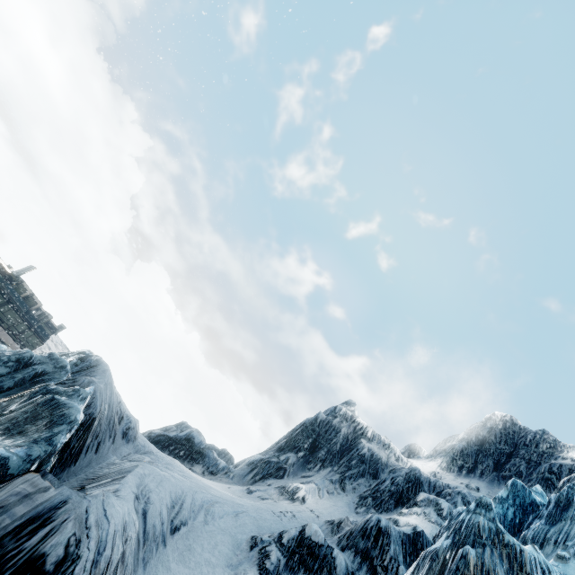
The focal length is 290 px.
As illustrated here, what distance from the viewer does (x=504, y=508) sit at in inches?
458

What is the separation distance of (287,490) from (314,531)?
23.6ft

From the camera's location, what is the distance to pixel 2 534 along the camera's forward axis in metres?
4.06

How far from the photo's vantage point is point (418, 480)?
18.1 metres

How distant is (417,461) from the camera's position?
81.0ft

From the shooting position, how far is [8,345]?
31.5 m

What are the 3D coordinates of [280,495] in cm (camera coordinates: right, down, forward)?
(-39, 1194, 1650)

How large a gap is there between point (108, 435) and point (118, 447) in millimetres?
1083

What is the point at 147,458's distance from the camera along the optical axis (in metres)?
10.5

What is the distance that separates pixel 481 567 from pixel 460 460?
2002 centimetres

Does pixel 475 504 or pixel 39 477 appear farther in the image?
pixel 475 504

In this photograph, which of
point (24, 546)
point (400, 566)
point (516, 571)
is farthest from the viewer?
point (400, 566)

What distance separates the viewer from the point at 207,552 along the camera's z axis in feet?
27.6

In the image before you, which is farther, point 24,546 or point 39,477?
point 39,477

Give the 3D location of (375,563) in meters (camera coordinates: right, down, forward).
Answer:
(3.14, 9.91, 10.31)

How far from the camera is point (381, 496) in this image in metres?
17.0

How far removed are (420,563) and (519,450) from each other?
908 inches

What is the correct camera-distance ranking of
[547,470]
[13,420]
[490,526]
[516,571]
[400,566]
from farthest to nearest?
1. [547,470]
2. [400,566]
3. [490,526]
4. [516,571]
5. [13,420]

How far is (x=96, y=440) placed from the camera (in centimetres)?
892

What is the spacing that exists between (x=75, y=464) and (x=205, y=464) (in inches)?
490

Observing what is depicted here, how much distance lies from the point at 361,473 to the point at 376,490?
7.98 feet

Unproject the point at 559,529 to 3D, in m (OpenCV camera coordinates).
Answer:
(9.22, 8.22, 9.76)
